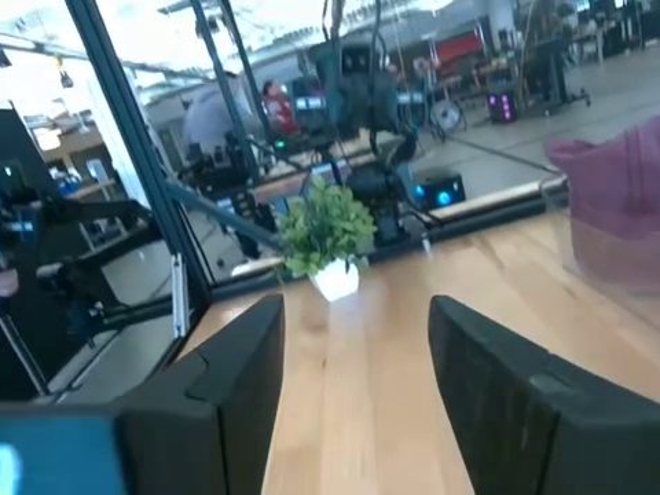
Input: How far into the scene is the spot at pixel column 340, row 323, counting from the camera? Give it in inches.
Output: 23.4 in.
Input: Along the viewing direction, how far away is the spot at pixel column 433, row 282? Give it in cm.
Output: 62.6 cm.
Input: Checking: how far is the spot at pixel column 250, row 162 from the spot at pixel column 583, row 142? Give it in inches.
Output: 79.5 in.
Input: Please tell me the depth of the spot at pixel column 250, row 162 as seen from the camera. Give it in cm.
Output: 237.3 cm.
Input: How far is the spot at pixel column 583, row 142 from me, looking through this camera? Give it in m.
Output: 0.510 m.
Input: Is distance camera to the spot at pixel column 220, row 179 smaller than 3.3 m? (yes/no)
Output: Yes.
